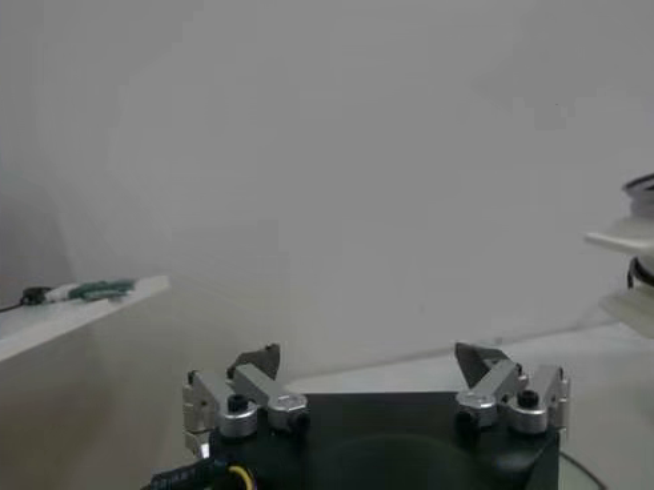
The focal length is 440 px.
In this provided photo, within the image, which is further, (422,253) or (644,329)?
(422,253)

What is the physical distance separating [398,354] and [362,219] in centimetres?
21.8

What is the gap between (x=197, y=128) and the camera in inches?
26.27

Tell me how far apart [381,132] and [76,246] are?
522mm

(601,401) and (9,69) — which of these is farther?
(9,69)

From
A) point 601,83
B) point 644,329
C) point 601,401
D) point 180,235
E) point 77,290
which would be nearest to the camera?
point 644,329

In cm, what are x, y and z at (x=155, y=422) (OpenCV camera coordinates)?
(-29.2, 30.2, 75.1)

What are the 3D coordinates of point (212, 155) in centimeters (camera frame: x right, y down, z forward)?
(-17.2, -13.5, 67.0)

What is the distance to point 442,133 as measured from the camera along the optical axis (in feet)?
2.023

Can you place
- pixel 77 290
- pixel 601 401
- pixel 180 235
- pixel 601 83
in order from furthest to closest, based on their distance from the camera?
pixel 180 235, pixel 601 83, pixel 77 290, pixel 601 401

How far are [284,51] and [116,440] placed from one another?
699 mm

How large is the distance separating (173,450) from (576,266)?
0.714 meters

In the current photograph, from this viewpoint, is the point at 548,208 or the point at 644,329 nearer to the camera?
the point at 644,329

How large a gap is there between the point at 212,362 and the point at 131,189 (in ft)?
0.997

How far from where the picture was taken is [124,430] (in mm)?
761

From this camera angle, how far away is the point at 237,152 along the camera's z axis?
2.177ft

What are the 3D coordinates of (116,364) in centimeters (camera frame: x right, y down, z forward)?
(-35.3, 20.0, 74.5)

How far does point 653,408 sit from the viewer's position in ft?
1.341

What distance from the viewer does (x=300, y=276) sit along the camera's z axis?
678 mm

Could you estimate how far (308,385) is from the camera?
649 mm

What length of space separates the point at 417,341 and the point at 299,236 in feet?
0.797

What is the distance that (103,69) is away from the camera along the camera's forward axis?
676 millimetres

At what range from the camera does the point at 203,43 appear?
0.649 meters
